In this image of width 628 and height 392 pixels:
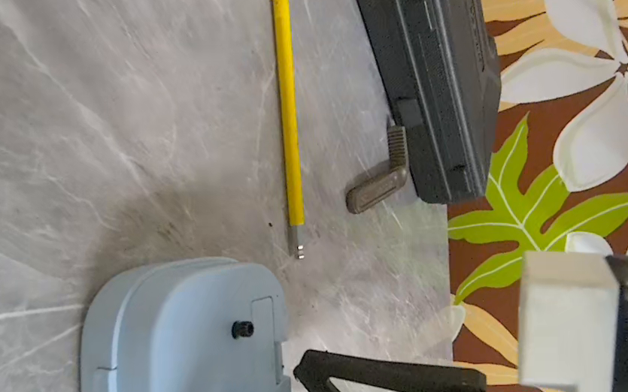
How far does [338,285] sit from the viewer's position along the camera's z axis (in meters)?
0.37

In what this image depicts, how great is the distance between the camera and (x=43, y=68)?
6.75 inches

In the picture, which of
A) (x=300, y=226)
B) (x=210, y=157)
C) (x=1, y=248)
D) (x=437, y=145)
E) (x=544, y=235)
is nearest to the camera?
(x=1, y=248)

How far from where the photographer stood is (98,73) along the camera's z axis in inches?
7.62

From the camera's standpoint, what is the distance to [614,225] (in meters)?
0.64

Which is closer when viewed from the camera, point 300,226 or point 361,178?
point 300,226

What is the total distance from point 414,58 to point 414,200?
0.15m

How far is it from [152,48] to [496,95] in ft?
1.57

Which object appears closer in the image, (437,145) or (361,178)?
(361,178)

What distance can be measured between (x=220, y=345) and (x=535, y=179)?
1.923 ft

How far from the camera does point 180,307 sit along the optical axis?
0.557 ft

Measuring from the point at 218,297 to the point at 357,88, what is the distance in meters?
0.28

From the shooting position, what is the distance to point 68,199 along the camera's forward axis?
0.17 metres

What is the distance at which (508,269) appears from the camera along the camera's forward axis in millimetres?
689

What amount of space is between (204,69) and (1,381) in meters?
0.16

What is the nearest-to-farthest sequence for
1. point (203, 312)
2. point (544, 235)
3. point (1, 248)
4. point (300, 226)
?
point (1, 248) → point (203, 312) → point (300, 226) → point (544, 235)

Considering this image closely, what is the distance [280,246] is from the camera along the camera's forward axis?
1.007ft

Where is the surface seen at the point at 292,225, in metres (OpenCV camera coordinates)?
(-0.016, 0.018, 0.314)

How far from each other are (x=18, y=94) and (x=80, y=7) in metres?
0.04

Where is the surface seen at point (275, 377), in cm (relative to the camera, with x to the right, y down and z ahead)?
(-1.8, 7.4, 21.3)

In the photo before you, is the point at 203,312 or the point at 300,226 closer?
the point at 203,312

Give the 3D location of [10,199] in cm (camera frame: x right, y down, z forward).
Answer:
(-10.1, 0.1, 15.5)

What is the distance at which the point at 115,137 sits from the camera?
0.20 meters
